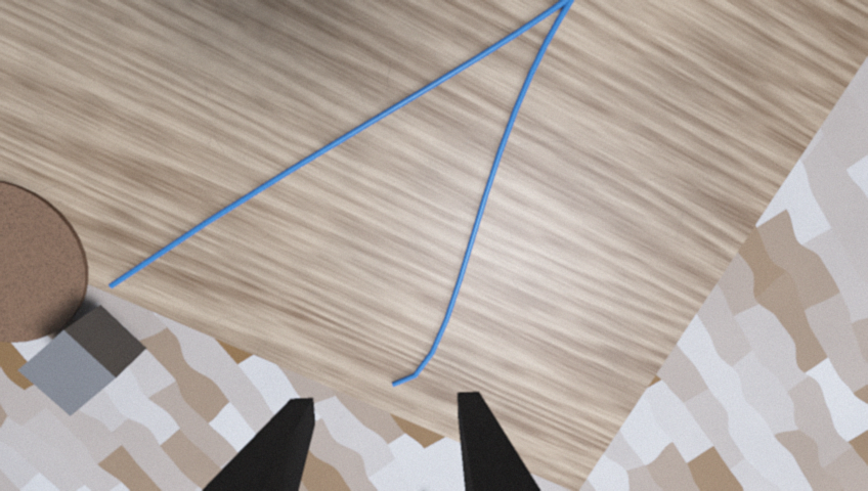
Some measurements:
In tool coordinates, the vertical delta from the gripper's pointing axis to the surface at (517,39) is 102 mm up.
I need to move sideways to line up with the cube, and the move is 185 mm left.
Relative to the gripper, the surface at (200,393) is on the left.
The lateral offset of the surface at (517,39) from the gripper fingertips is 62 mm right.
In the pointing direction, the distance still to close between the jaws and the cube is 193 mm.
